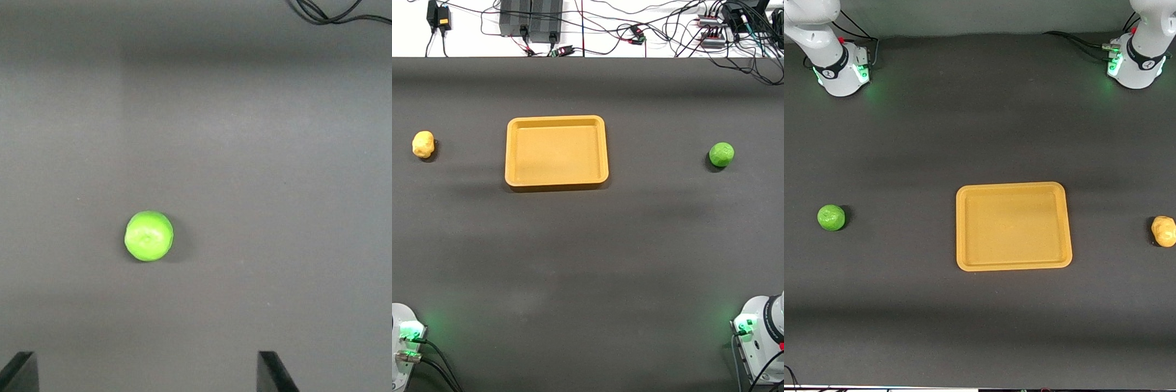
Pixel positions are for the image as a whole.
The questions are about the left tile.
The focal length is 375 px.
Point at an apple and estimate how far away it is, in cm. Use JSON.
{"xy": [148, 236], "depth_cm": 55.7}
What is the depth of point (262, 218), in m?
0.618
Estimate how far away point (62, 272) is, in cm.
64.6
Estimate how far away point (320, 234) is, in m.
0.618
